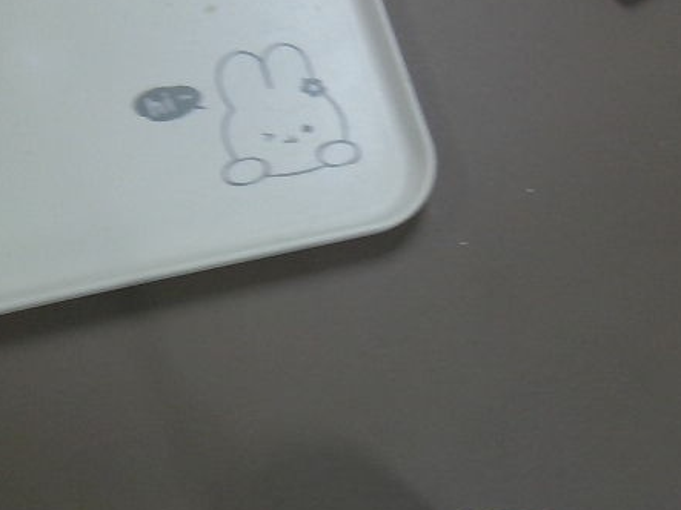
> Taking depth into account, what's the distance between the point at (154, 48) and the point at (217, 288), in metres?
0.117 m
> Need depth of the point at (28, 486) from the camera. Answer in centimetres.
27.2 cm
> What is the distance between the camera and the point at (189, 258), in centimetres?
30.7 cm
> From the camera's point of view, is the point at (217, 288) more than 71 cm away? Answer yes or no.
no
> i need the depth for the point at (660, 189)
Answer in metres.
0.350 m
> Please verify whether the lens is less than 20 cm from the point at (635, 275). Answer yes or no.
no
